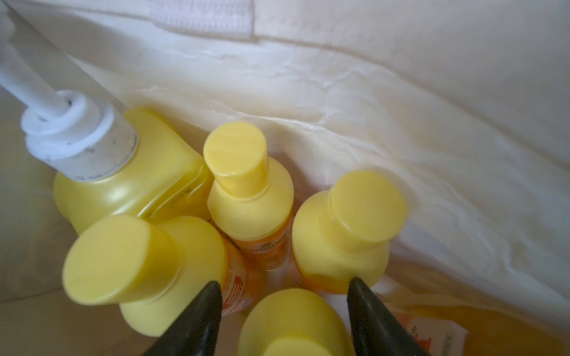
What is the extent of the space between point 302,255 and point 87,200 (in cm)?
11.2

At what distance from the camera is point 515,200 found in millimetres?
63

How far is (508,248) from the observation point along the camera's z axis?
76 mm

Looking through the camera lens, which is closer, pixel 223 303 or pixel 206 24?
pixel 206 24

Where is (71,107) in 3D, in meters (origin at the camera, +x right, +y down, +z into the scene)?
(-0.085, -0.026, 0.079)

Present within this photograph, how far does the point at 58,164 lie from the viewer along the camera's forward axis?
0.278 feet

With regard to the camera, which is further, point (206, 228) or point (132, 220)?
point (206, 228)

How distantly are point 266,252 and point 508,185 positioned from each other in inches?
5.00

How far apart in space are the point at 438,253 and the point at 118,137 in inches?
6.54

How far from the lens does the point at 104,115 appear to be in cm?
8.5

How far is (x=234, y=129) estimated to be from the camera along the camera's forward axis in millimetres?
87

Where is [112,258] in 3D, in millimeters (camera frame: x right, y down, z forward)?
(-56, 25, 64)

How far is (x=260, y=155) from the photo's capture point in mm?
82

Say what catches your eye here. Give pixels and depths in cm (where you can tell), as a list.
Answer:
- small orange bottle (292, 317)
- big yellow pump bottle (129, 181): 10.0 cm

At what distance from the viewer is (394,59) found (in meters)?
0.056

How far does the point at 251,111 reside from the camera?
0.099 meters

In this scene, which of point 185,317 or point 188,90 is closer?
point 185,317

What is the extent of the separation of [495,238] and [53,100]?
17.7cm
